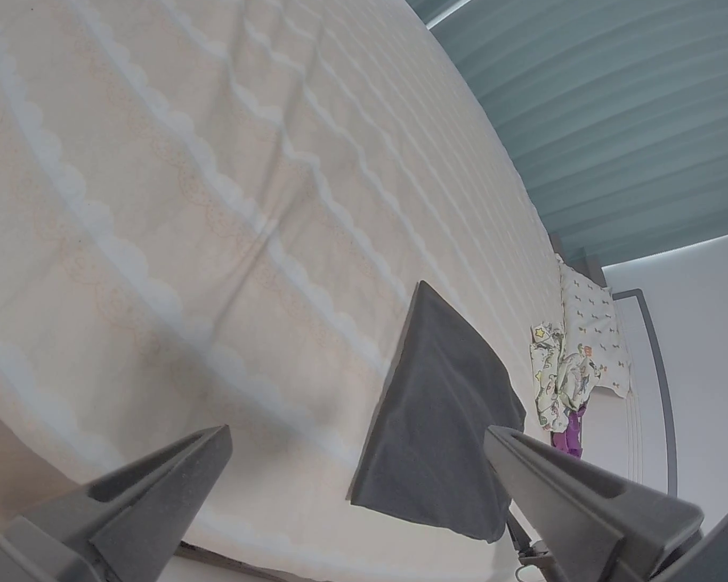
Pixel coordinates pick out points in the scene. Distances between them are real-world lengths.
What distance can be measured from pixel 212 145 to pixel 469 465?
0.374 m

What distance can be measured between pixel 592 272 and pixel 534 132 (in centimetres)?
93.1

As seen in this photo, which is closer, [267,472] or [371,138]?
[267,472]

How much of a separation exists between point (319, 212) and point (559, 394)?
698 millimetres

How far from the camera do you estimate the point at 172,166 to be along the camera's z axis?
5.34 inches

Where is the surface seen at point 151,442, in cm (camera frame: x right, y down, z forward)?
(-10.1, 7.2, 9.9)

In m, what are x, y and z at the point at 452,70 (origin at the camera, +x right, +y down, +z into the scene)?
(0.339, -0.836, 0.857)

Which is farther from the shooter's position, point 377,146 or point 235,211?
point 377,146

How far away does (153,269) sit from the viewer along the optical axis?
12.0 centimetres

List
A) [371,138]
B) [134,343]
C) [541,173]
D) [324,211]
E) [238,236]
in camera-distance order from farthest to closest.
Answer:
[541,173] → [371,138] → [324,211] → [238,236] → [134,343]

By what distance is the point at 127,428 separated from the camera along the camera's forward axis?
3.69 inches

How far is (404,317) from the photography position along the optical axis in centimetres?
25.9

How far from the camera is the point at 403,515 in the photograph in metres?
0.185

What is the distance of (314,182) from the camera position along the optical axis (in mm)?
215

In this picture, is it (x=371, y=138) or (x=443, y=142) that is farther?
(x=443, y=142)

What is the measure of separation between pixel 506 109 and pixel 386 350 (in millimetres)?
1592

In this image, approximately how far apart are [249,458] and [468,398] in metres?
0.233

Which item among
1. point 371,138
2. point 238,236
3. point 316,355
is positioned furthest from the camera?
point 371,138

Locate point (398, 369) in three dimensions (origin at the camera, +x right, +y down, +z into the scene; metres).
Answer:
(0.029, 0.065, 0.223)

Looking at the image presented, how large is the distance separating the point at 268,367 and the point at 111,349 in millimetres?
85

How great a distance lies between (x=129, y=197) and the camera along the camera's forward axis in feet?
0.379

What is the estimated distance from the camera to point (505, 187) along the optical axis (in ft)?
2.603

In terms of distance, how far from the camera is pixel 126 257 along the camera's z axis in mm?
111
